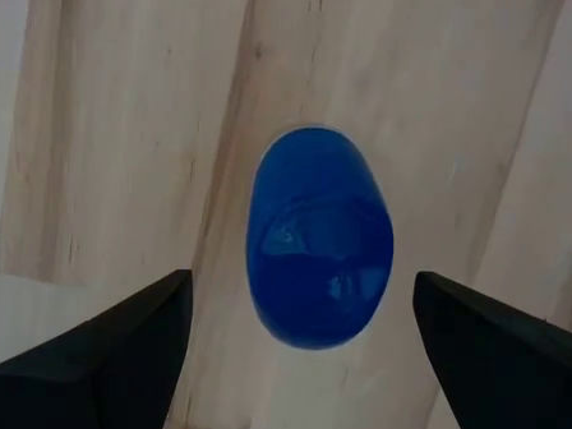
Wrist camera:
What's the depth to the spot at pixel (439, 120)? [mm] 196 mm.
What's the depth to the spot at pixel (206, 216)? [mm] 196 mm.
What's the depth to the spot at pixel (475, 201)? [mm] 203 mm.
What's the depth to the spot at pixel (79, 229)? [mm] 193 mm.
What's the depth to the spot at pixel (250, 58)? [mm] 187 mm.
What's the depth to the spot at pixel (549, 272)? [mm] 211 mm.
